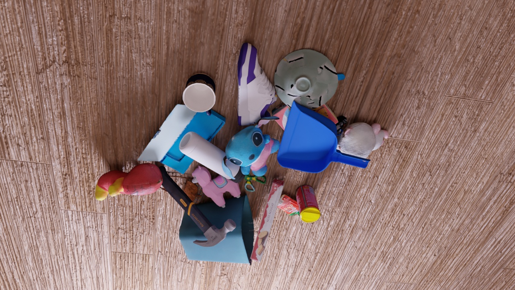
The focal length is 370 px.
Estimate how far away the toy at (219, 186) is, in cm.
121.3
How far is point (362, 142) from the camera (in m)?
1.09
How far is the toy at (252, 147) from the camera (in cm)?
108.4
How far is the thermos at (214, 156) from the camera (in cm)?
112.0
